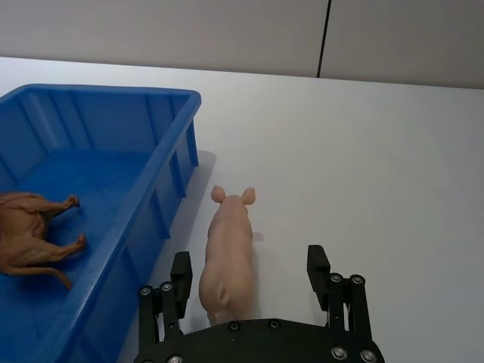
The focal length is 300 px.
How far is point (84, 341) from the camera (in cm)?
13.2
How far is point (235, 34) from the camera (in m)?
0.471
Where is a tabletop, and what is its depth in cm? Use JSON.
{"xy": [363, 151], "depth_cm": 32.6}
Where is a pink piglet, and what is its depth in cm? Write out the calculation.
Location: (227, 256)
Endpoints: (206, 255), (253, 255)
Size in pixels = 253 - 206 = 47 px
Real size ~ 2.7 cm
Distance from the camera = focal length * real size / size in pixels = 300 * 2.7 / 47 = 17.2 cm
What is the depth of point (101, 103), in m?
0.287
